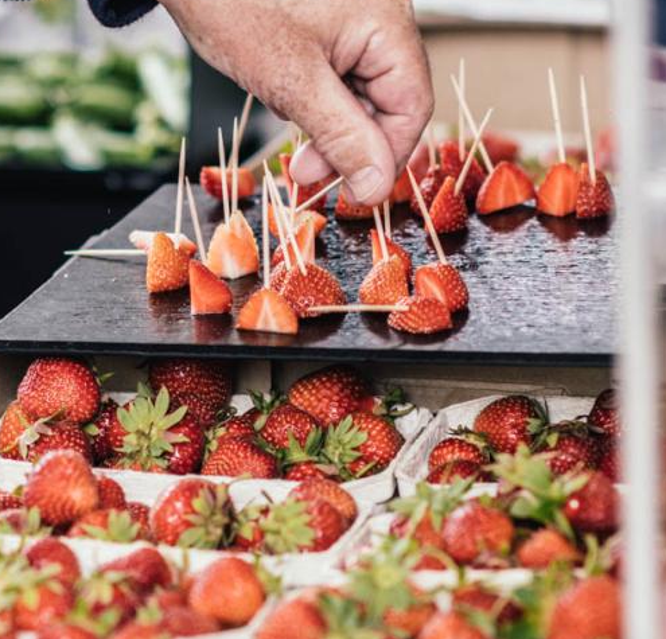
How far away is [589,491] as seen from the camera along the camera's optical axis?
5.77ft

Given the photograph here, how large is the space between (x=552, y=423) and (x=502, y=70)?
3446 mm

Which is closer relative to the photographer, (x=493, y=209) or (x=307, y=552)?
(x=307, y=552)

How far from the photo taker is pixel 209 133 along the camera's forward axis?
14.0ft

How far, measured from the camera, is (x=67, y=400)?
7.26 feet

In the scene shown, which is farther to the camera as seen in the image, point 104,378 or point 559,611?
point 104,378

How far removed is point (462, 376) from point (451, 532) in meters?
0.70

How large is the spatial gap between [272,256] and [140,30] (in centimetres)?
531

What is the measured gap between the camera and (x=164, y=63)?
5.68 metres

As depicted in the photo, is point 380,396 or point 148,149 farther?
point 148,149

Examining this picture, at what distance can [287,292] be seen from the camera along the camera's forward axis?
2227 millimetres

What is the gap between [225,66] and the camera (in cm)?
227

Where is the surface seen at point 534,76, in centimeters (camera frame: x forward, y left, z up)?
(549, -80, 96)

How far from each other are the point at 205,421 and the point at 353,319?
1.04 feet

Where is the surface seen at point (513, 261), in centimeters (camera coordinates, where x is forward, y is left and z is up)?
(251, -33, 10)

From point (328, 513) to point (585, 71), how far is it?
3989 millimetres

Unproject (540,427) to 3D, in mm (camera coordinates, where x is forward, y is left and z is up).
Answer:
(2187, -329, -171)

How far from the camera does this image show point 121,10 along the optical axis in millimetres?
2456

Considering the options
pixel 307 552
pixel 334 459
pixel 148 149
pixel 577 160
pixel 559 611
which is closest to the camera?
pixel 559 611

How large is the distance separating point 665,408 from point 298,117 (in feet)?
3.82

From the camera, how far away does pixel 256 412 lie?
2.34m

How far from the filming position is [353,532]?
1864 millimetres

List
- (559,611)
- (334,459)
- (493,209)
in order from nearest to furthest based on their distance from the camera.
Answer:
(559,611) < (334,459) < (493,209)
